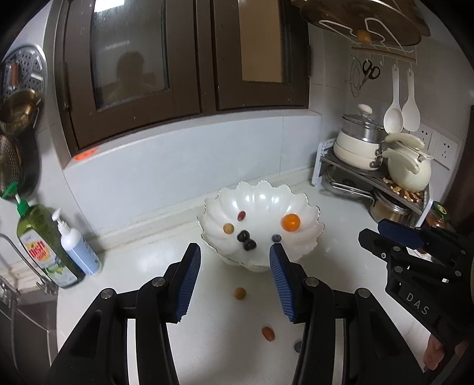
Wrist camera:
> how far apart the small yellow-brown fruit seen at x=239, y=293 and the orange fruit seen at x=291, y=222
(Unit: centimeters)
20.7 cm
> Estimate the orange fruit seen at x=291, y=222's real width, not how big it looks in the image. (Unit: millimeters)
48 mm
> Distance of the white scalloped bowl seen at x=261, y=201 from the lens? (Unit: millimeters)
502 mm
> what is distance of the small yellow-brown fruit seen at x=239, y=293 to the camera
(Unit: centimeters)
30.2 cm
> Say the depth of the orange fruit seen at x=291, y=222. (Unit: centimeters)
41.7 cm
